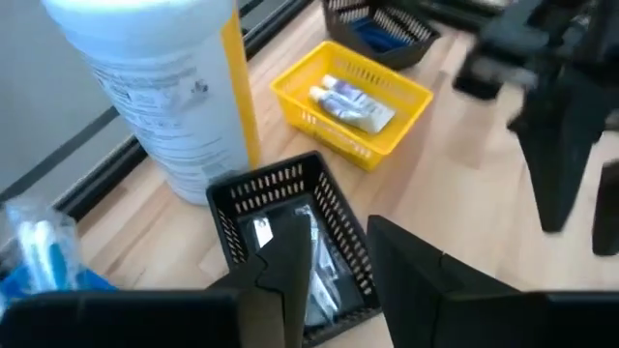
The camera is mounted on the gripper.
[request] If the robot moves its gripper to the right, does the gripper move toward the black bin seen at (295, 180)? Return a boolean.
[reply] false
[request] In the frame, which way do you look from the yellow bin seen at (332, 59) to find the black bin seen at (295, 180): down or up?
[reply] down
